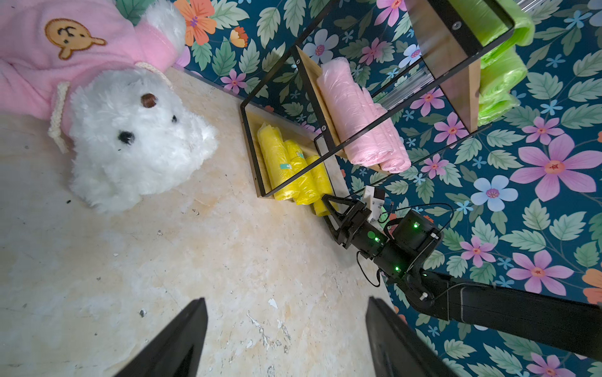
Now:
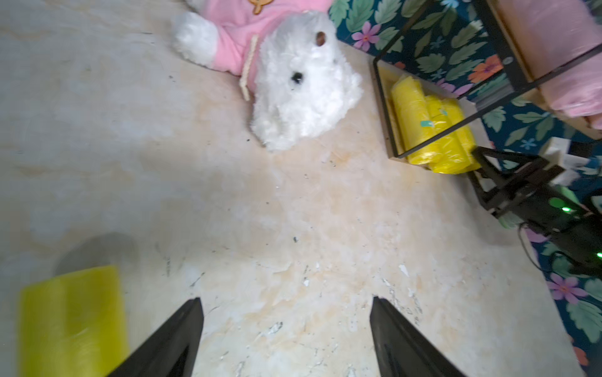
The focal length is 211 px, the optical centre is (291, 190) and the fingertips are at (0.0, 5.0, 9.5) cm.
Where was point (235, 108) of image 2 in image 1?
[46, 161]
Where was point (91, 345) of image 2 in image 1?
out of view
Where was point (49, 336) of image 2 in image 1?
out of view
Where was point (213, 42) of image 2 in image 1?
out of view
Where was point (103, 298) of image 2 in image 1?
out of view
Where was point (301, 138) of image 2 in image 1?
[144, 195]
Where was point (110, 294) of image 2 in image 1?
out of view
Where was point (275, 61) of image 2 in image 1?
[92, 116]
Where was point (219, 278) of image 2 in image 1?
out of view
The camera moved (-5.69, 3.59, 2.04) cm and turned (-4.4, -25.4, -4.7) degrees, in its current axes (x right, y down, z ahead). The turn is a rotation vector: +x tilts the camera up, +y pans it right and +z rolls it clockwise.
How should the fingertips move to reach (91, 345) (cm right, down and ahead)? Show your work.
In image 1: out of view, so can't triangulate
Depth by eye ≈ 12.2 cm
Right of the camera ≈ -11.6 cm
Down from the camera ≈ 8.5 cm
From the fingertips = (right, down, depth) − fingertips = (-11.6, 8.5, 12.2) − (0.0, 5.0, 9.5) = (-11.6, 3.5, 2.7) cm
Between the fingers? no
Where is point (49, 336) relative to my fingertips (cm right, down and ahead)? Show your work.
In image 1: out of view, so can't triangulate
Depth by eye ≈ 11.7 cm
Right of the camera ≈ -13.5 cm
Down from the camera ≈ 7.6 cm
From the fingertips = (right, down, depth) − fingertips = (-13.5, 7.6, 11.7) − (0.0, 5.0, 9.5) = (-13.5, 2.6, 2.2) cm
Between the fingers? no
